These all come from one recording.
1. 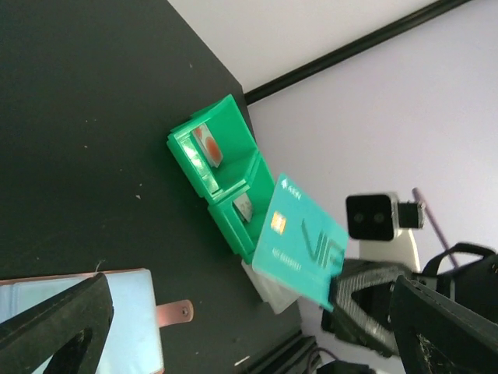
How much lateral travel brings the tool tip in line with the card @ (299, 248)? The side offset from the fingertips to the card @ (299, 248) works out to 2.6 cm right.
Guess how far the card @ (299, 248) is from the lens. The distance from the camera to the card @ (299, 248) is 17.1 cm.
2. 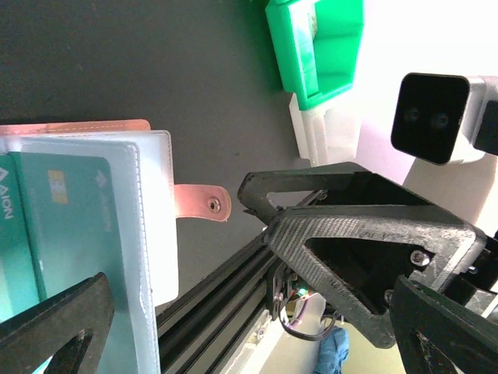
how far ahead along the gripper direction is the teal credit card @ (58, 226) Only counting the approach direction, the teal credit card @ (58, 226) is forward of the fingertip plane by 1.1 cm.
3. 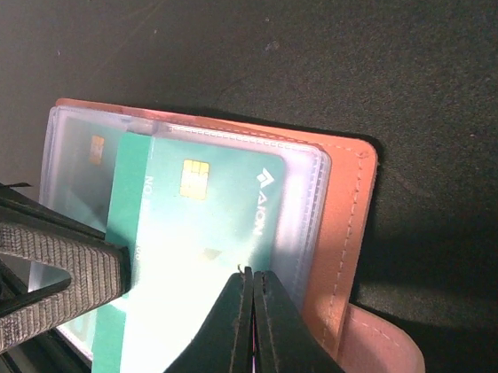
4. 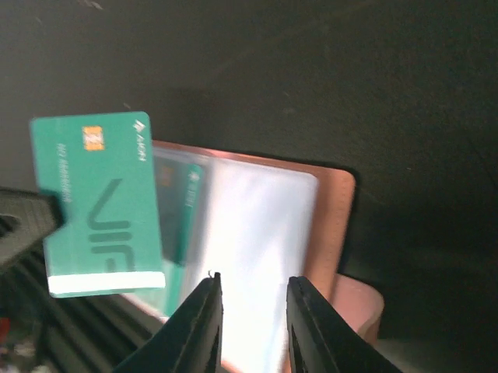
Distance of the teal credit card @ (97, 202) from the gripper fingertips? The teal credit card @ (97, 202) sits 8.9 cm from the gripper's fingertips.
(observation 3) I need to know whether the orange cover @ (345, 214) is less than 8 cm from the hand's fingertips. Yep
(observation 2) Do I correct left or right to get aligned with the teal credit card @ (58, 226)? In the photo, the teal credit card @ (58, 226) is found to the left of the gripper.
